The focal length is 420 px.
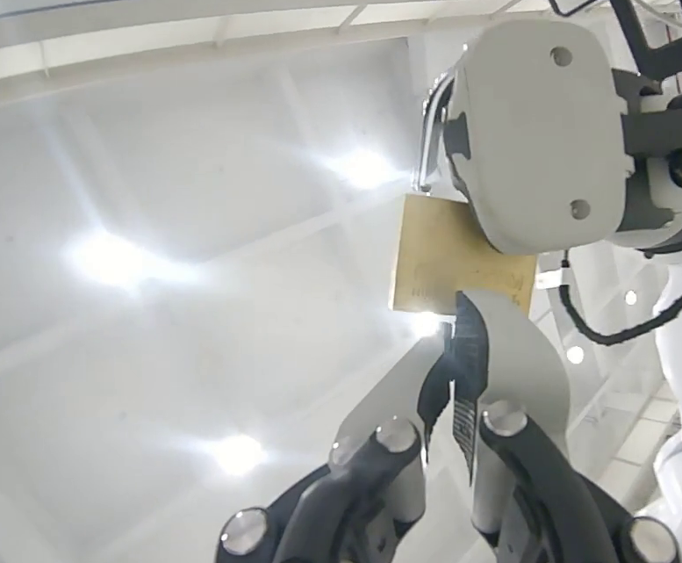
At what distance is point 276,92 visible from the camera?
12.520ft

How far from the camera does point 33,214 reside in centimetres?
315.1

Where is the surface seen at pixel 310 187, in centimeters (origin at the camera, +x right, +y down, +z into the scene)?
(-24.9, -84.7, 390.7)

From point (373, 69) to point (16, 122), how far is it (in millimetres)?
2861

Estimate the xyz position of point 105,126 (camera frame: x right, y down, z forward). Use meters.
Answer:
(-1.656, -1.108, 3.339)

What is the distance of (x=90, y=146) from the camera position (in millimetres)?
3296

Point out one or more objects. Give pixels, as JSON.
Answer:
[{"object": "brass padlock", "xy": [429, 254]}]

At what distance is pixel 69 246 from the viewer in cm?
322.5

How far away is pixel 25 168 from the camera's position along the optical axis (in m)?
3.147

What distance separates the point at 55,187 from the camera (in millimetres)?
3211

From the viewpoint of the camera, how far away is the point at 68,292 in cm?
321.1

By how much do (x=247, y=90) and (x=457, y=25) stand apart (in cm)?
235.9

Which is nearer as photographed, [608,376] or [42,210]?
[42,210]

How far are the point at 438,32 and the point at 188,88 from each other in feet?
8.158

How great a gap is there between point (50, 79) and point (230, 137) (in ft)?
3.941

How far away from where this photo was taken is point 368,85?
13.603 feet

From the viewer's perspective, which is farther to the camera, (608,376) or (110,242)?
(608,376)
